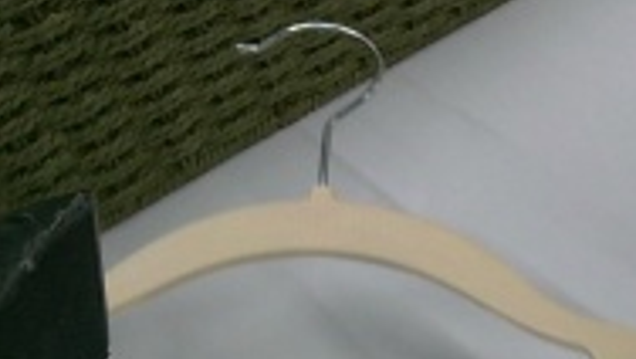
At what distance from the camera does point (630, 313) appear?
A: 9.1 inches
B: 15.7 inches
A
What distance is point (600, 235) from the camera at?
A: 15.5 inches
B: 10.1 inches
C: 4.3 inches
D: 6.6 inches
B
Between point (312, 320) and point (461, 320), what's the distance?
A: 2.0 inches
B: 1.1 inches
A
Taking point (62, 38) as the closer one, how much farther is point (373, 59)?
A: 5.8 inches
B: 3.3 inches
B
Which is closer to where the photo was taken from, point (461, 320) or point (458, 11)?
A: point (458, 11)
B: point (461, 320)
B
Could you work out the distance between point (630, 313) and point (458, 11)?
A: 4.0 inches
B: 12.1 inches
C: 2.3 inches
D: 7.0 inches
D
